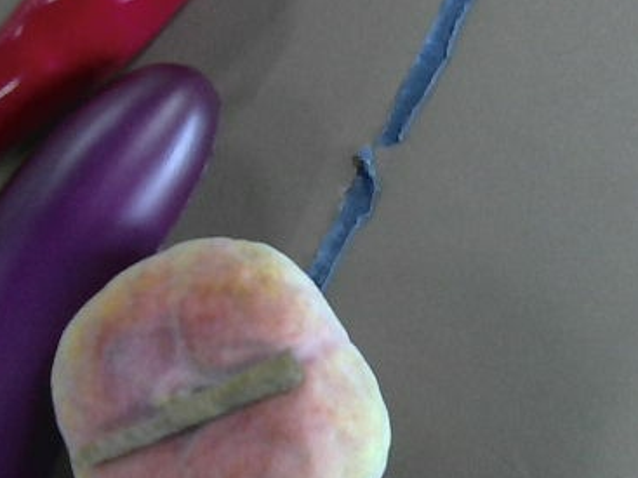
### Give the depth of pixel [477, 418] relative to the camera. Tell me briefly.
The distance from the camera to pixel [477, 418] is 23.2cm.

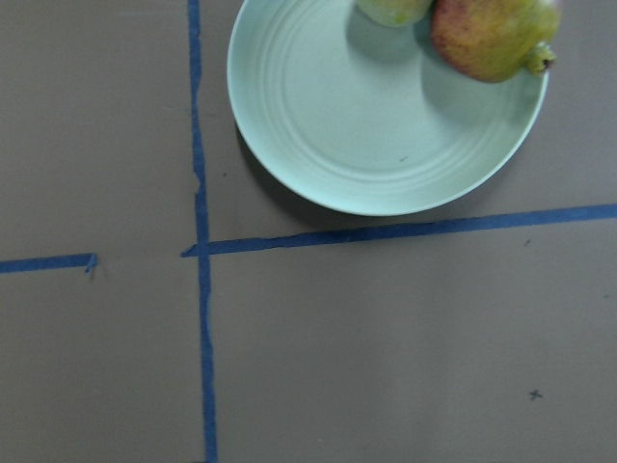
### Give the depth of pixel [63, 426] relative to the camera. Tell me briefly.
The distance from the camera to pixel [63, 426] is 35.5cm.

